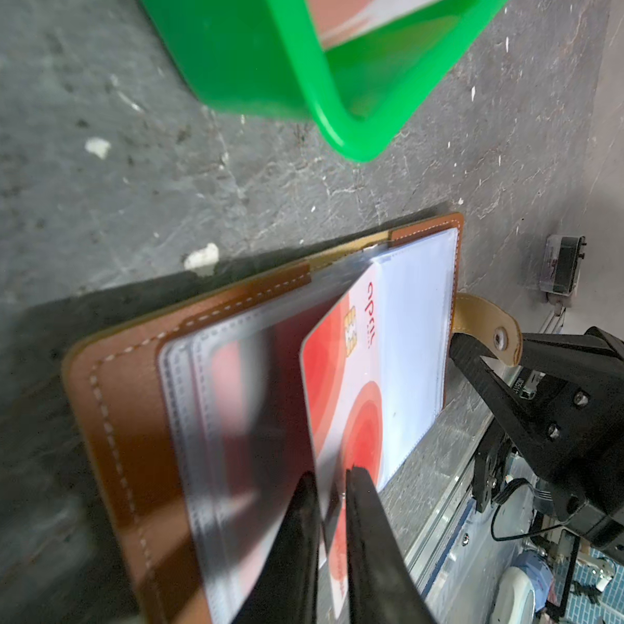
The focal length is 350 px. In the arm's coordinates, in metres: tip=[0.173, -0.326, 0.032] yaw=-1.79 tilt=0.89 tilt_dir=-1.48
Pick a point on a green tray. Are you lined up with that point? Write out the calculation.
Green tray: pixel (324, 108)
Spot straight below the gripper: (304, 478)
Gap right in the image ≈ -0.025 m, after correcting for the viewing angle (in raw pixels, the point is right of the landing spot)
Gap up in the image ≈ 0.081 m
Image right, in the arm's axes = (cos(yaw), sin(yaw)) = (cos(-1.79), sin(-1.79)) = (-0.217, -0.976)
Image up, in the arm's axes = (-sin(yaw), cos(yaw)) = (0.976, -0.217)
Move = gap right * image right + gap up * image up = -0.025 * (-0.217, -0.976) + 0.081 * (0.976, -0.217) = (0.084, 0.007) m
New position = tip + move = (0.173, -0.326) + (0.084, 0.007) = (0.257, -0.319) m
Distance to move = sqrt(0.084^2 + 0.007^2) = 0.084 m
Lined up (within 0.02 m)? 0.084 >= 0.02, so no
